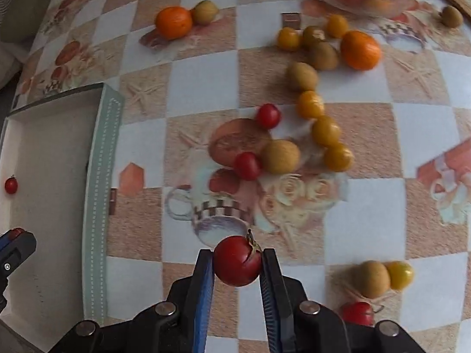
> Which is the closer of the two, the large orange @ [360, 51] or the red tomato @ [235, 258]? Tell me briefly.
The red tomato is closer.
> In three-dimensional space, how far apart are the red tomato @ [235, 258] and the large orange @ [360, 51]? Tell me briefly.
The distance is about 7.1 inches.
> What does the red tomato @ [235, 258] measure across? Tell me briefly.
About 0.8 inches.
